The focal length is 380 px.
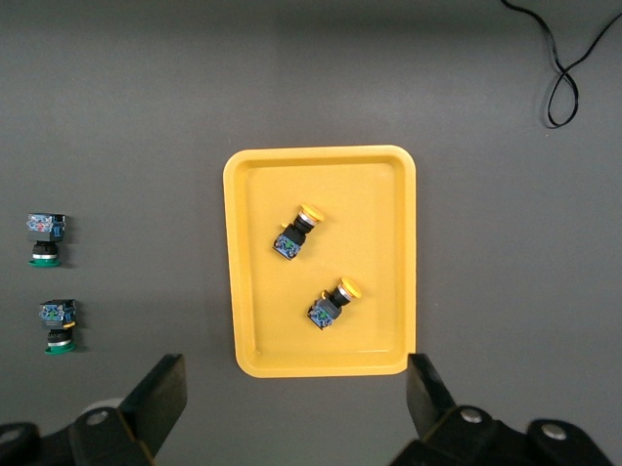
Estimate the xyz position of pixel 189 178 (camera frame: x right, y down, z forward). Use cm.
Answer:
(-17.9, -8.1, 55.9)

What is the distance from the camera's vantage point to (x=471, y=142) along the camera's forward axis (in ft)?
1.765

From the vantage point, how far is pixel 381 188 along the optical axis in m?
0.548

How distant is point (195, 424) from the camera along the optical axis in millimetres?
611

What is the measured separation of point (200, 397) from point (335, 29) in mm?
592

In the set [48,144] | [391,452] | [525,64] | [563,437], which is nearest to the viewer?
[563,437]

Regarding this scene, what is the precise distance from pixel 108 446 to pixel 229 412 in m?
0.571

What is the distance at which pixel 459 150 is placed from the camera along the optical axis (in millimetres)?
540

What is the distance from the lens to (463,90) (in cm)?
52.9

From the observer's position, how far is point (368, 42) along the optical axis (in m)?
0.526

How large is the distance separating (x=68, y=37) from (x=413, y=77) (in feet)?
1.618

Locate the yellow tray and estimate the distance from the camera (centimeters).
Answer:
[235, 292], 54.7 centimeters

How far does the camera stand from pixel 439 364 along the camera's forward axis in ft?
1.915

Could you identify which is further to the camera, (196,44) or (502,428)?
(196,44)

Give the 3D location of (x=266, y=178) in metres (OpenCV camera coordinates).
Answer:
(-0.064, -0.079, 0.552)

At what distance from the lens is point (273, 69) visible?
53.5 cm

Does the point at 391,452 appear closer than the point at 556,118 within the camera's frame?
No

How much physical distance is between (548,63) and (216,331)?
24.41 inches
